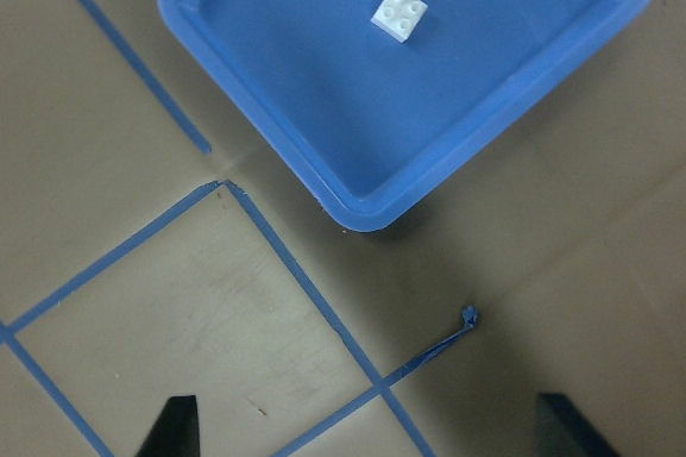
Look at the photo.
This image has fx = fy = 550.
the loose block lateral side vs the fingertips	right
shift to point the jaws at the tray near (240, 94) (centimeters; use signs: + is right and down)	-8.0, -11.2
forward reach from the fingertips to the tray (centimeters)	28.3
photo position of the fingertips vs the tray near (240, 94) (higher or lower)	lower
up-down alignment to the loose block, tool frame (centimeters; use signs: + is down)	-18.3
